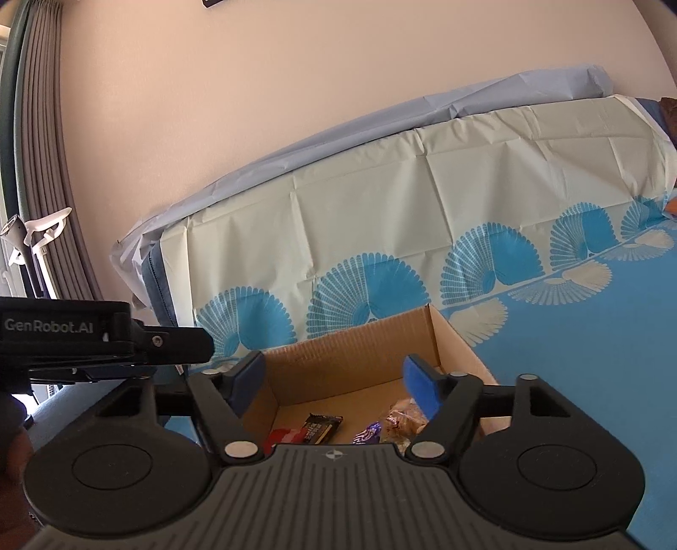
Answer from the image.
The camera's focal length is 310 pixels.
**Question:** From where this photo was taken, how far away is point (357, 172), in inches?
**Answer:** 27.3 in

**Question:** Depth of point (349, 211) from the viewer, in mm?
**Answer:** 691 mm

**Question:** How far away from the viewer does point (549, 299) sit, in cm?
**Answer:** 52.9 cm

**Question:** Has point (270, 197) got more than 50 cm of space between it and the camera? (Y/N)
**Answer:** Y

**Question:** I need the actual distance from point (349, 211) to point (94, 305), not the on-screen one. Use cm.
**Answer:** 63.8 cm

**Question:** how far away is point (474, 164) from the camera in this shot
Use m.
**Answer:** 0.657 m

